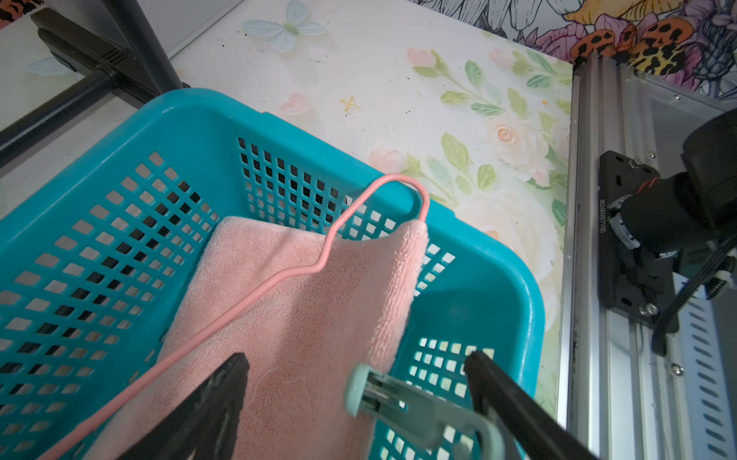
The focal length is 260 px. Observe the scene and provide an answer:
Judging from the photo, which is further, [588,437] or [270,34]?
[270,34]

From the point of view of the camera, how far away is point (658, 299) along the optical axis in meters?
0.26

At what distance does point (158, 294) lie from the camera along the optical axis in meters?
0.20

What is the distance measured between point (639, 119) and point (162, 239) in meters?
0.60

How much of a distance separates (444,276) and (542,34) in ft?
1.63

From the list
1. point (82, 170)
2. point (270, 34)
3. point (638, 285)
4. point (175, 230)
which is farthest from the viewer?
point (270, 34)

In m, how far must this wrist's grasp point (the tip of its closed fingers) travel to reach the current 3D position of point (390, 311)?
0.03

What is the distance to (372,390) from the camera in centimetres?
10.1

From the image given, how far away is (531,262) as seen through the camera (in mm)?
270

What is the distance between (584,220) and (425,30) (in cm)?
34.0

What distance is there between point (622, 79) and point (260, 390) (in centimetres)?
62.9

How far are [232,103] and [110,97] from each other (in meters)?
0.23

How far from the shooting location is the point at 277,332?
18.0 centimetres

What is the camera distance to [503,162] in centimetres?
31.7

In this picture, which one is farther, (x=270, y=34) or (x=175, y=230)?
(x=270, y=34)

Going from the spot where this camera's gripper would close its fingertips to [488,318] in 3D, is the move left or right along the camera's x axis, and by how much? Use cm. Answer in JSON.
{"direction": "right", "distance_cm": 7.8}

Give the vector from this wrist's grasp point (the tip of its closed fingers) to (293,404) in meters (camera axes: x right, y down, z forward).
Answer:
(-0.040, 0.051, 0.058)

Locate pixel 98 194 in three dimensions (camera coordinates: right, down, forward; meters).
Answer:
(-0.148, -0.015, 0.146)

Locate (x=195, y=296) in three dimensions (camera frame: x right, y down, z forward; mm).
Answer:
(-122, 51, 191)

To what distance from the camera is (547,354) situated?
237mm

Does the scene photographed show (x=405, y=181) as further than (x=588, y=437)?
No

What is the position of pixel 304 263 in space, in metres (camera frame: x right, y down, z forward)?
(-0.044, 0.030, 0.204)

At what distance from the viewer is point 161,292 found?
200mm

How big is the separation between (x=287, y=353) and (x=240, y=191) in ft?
0.43

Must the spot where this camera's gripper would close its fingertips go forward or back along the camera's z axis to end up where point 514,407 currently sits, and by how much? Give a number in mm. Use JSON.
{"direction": "back", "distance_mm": 26}

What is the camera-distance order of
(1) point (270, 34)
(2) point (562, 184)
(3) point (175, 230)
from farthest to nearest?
(1) point (270, 34)
(2) point (562, 184)
(3) point (175, 230)

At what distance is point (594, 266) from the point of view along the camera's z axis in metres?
0.28
